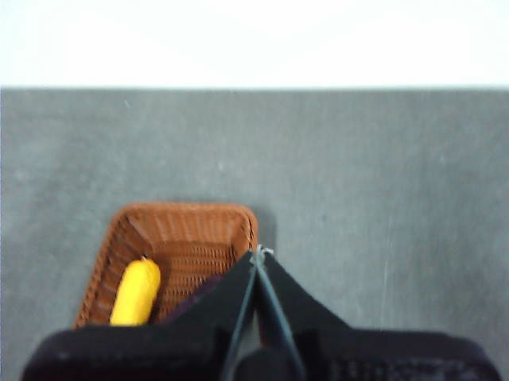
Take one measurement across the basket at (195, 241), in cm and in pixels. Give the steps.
True span ≈ 14.3 cm
Edges: (160, 202), (168, 313)
Span in the image = sqrt((168 - 160)^2 + (313 - 202)^2) = 111 px
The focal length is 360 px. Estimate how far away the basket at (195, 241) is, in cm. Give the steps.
Distance from the camera = focal length * true span / span in the image = 360 * 14.3 / 111 = 46.4 cm
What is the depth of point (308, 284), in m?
0.474
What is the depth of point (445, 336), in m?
0.058
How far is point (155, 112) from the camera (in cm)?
68.3
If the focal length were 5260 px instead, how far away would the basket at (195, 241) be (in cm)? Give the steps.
Distance from the camera = focal length * true span / span in the image = 5260 * 14.3 / 111 = 677.6 cm
